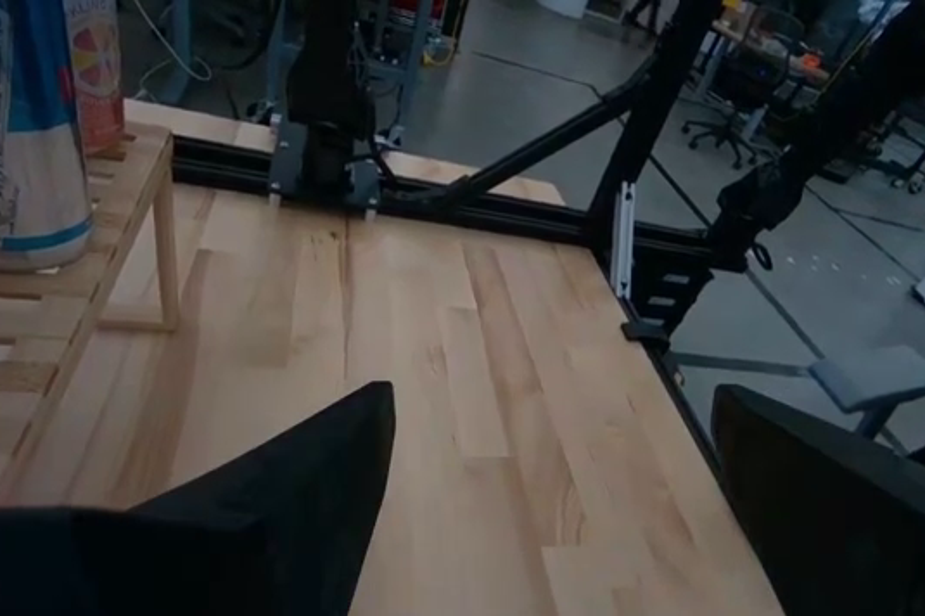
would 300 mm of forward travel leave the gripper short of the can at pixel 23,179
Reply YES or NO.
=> NO
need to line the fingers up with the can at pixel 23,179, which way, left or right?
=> left
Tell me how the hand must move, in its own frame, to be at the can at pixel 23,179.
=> 204 mm to the left; 32 mm up; 125 mm forward
